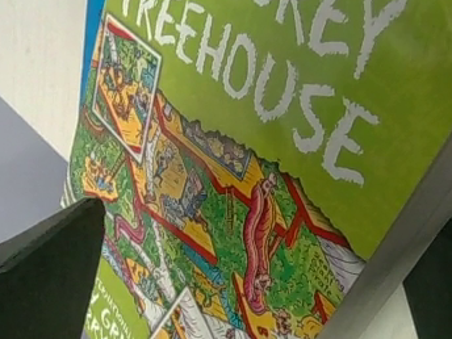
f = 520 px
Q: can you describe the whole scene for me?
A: a green book cover with white hand-drawn style lettering and a busy cartoon illustration fills most of the view at a slant. dark gripper fingers show at the lower left and right edges. there's a pale surface and a greyish area off to the left.
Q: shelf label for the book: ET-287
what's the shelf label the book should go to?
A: the book should go to ET-287.
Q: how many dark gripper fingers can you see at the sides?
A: two
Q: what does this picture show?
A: a close-up, tilted view of a green book with a colourful cartoon treehouse on its cover, with dark gripper fingers at the edges.
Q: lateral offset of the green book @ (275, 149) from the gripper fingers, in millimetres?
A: right by 6
